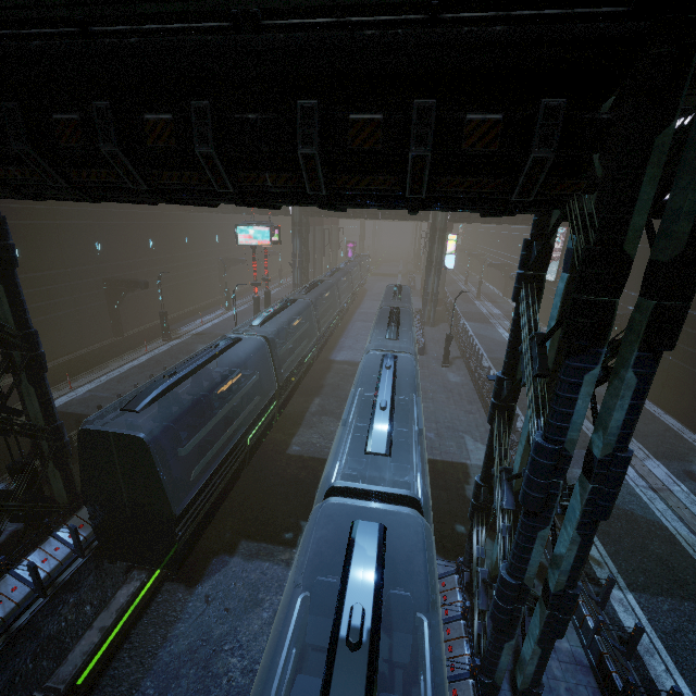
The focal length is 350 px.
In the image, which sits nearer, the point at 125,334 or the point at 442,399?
the point at 442,399

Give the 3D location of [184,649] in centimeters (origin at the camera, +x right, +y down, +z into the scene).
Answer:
(-440, 812, 936)

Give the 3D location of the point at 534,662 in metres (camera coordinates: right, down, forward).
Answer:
(3.84, 6.47, 7.16)

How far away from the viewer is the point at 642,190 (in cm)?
420

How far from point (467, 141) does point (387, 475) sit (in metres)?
8.38

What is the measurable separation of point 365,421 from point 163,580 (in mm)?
8175

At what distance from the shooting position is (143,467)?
8977 millimetres

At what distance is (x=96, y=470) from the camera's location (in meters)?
9.28

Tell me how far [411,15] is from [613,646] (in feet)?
42.8

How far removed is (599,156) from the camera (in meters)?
6.26

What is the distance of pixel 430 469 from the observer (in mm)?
14977

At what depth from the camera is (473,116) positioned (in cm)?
392

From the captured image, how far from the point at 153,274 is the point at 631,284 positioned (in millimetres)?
39540

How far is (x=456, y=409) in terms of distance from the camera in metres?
19.9

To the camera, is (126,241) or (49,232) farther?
(126,241)

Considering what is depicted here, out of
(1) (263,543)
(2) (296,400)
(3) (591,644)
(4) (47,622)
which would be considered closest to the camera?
(3) (591,644)

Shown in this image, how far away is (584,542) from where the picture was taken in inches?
237

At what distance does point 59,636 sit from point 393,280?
221ft

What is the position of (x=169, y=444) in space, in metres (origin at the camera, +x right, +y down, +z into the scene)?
(-5.65, 3.04, 10.99)

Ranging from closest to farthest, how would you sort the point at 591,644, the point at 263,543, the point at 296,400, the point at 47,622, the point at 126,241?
1. the point at 591,644
2. the point at 47,622
3. the point at 263,543
4. the point at 296,400
5. the point at 126,241

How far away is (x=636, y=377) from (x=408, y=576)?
18.2ft

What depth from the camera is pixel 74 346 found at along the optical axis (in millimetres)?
25812

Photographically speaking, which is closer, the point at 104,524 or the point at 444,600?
the point at 444,600
